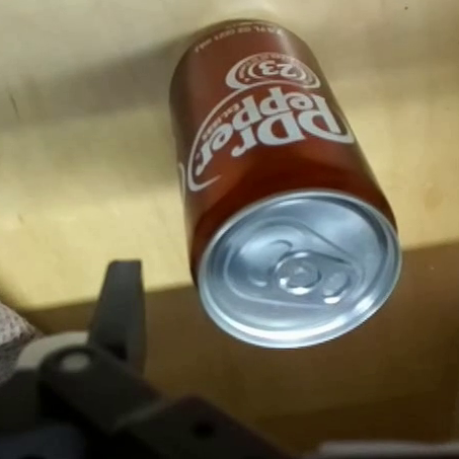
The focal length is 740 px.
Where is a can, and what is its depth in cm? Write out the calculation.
Location: (294, 247)
Opposite edges: (183, 194), (371, 170)
Apparent span = √((371 - 183)² + (194 - 170)²) = 190 px
Real span ≈ 5.1 cm
Distance from the camera = focal length · real span / apparent span = 740 · 5.1 / 190 = 19.9 cm
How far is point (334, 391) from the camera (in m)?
0.38
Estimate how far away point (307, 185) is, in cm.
18.4
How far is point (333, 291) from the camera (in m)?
0.20
